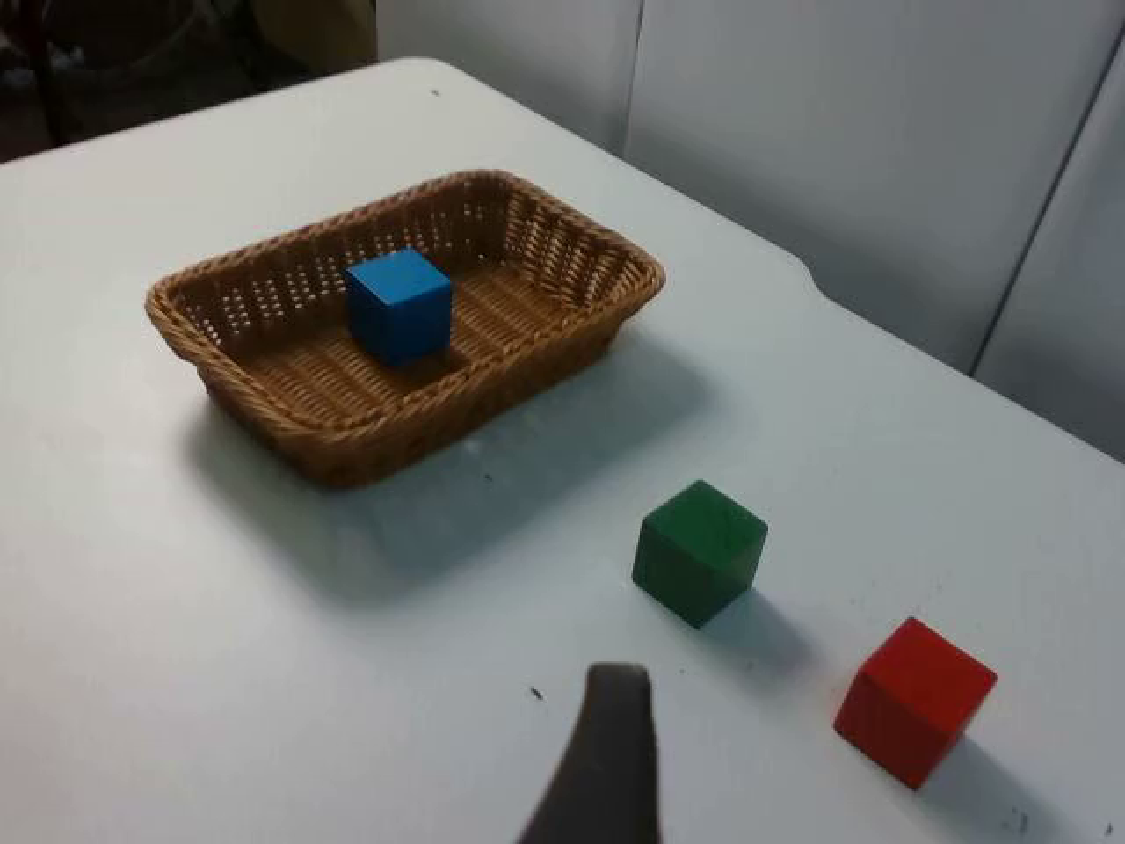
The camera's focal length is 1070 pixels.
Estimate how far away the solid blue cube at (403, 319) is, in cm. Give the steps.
Physical size ≈ 6.9 cm
Edge pixels: (385, 255), (415, 358)
Size in pixels = sqrt((415 - 385)^2 + (358 - 255)^2) = 107 px
Depth = focal length * physical size / size in pixels = 1070 * 6.9 / 107 = 69.0 cm
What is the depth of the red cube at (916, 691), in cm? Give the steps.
Physical size ≈ 6.6 cm
Edge pixels: (872, 757), (949, 644)
Size in pixels = sqrt((949 - 872)^2 + (757 - 644)^2) = 137 px
Depth = focal length * physical size / size in pixels = 1070 * 6.6 / 137 = 51.5 cm
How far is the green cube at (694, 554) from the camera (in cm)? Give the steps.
Physical size ≈ 6.7 cm
Edge pixels: (661, 601), (734, 501)
Size in pixels = sqrt((734 - 661)^2 + (601 - 501)^2) = 124 px
Depth = focal length * physical size / size in pixels = 1070 * 6.7 / 124 = 57.8 cm
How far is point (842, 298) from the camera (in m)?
0.916
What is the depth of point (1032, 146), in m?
0.741
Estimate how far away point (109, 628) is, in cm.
54.4
